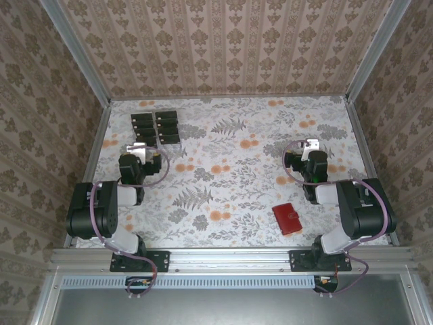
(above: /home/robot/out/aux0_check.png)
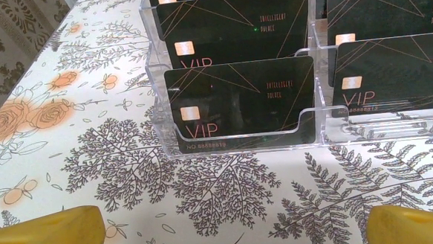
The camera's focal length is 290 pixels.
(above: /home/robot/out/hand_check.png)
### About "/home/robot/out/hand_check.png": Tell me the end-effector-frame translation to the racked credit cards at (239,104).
Left 0.3 cm / up 0.1 cm / forward 8.5 cm

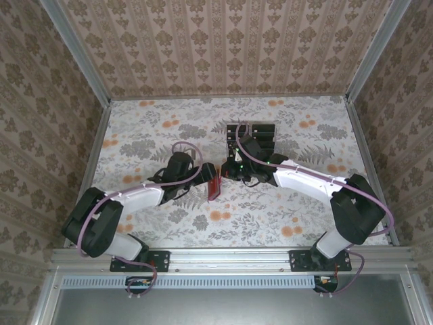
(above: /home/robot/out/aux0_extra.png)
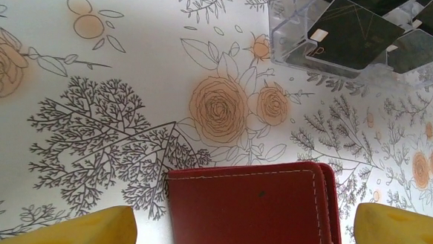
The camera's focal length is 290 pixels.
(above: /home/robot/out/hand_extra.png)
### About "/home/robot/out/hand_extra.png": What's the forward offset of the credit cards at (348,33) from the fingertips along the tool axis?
Roughly 13.0 cm

